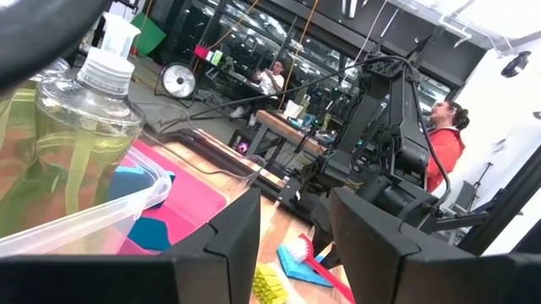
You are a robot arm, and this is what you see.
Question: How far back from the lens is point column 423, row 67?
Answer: 13.4 ft

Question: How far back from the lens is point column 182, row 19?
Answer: 15.8 ft

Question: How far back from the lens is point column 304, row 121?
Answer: 7.2 ft

